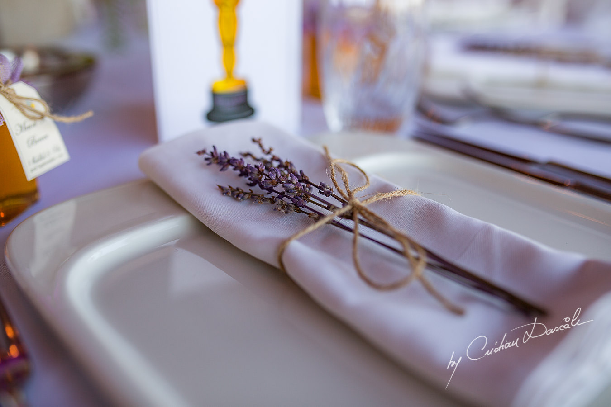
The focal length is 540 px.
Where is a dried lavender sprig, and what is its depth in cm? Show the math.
Location: (298, 200)
Endpoints: (200, 151), (544, 312)
Apparent span = √((544 - 200)² + (312 - 151)²) = 380 px
True span ≈ 16.6 cm
Depth = focal length · true span / apparent span = 540 · 16.6 / 380 = 23.6 cm
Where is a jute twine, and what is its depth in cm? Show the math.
Location: (378, 223)
Endpoints: (325, 155), (460, 313)
Apparent span = √((460 - 325)² + (313 - 155)²) = 208 px
True span ≈ 8.0 cm
Depth = focal length · true span / apparent span = 540 · 8.0 / 208 = 20.8 cm
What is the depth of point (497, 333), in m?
0.175
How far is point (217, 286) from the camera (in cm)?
21.6
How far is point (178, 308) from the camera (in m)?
0.204
